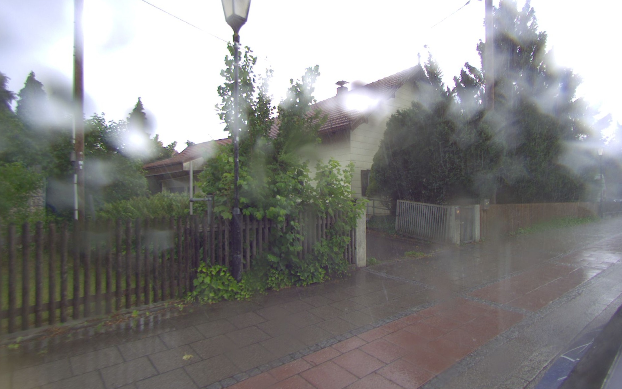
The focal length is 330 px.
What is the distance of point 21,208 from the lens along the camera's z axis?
7.11m

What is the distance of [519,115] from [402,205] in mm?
8365

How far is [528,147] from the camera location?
47.5 ft

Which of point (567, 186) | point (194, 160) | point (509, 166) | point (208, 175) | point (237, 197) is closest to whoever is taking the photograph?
point (194, 160)

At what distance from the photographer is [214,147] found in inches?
217

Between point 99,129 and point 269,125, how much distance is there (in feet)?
19.2

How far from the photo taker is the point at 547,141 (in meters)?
13.8

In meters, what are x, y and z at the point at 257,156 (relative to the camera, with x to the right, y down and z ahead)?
(-0.98, -0.66, 5.98)

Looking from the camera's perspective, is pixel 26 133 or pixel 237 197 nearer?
pixel 237 197

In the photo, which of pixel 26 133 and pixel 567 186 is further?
pixel 567 186

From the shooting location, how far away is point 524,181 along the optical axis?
47.2ft

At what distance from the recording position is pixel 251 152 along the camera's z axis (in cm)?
551

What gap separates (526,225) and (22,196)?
49.5 feet

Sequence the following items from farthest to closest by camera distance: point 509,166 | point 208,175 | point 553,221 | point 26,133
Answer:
point 509,166, point 553,221, point 26,133, point 208,175

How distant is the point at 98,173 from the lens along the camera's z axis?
9325 millimetres

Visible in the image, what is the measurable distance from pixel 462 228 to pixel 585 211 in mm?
12958

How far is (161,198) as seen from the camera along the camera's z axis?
7140 mm

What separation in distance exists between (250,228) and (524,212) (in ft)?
36.9

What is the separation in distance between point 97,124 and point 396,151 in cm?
868

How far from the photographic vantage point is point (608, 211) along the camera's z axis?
20.4 metres

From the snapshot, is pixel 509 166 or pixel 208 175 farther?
pixel 509 166

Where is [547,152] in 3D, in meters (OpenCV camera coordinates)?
(10.30, -1.74, 14.50)

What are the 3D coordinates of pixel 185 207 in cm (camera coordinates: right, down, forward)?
(-218, 22, 572)
